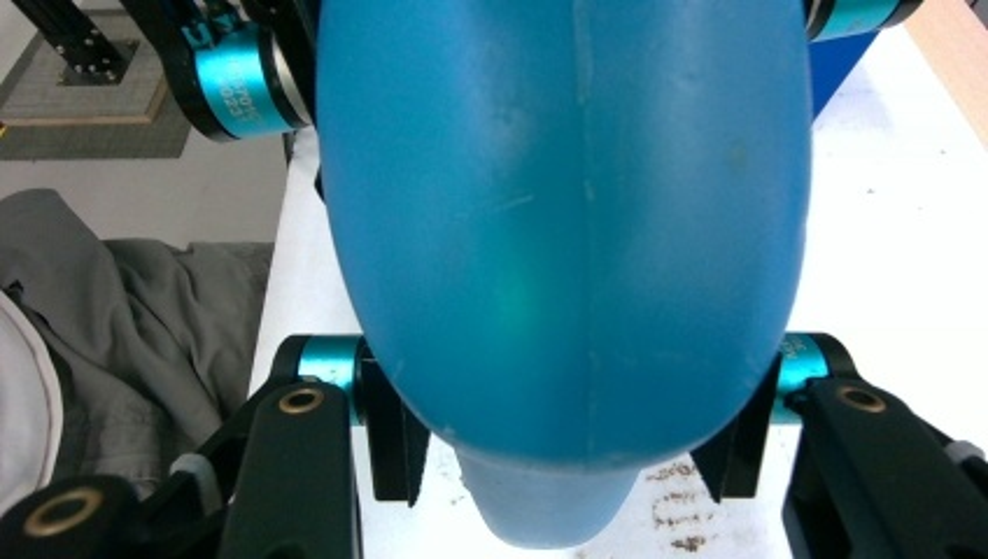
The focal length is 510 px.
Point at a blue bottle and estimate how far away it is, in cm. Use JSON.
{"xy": [565, 140], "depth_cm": 4.7}
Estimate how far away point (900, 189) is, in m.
0.345
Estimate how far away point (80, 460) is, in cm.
30.1
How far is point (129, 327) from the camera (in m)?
0.318
